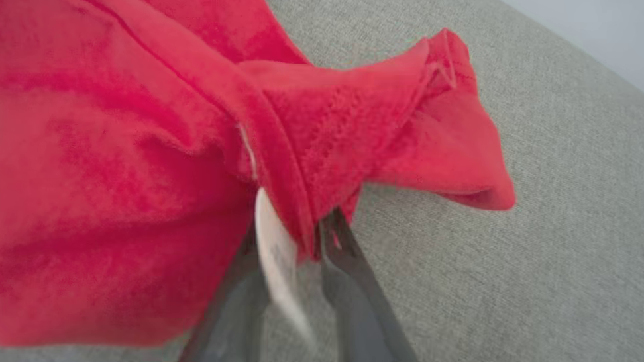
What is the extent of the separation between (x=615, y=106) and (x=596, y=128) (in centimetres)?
3.4

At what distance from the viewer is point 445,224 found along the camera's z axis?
0.13 m

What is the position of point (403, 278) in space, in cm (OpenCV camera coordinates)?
(3.0, 3.6, 12.1)

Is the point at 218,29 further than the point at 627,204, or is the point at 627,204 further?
the point at 627,204

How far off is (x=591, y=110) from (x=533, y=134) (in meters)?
0.06

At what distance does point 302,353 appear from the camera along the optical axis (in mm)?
105

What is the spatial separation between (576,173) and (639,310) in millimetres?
66

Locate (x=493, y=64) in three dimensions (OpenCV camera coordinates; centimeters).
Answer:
(9.5, -6.5, 18.2)

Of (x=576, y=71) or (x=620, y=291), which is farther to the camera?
(x=576, y=71)

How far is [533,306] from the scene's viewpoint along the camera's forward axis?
0.429ft

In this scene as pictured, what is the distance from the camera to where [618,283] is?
14.7cm

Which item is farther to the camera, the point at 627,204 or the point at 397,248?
the point at 627,204

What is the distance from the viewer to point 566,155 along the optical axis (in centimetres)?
16.8

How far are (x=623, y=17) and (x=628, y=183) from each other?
23.3cm

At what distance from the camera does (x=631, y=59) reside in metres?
0.33

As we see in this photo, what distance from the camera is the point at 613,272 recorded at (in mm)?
148

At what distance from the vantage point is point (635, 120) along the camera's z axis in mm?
201
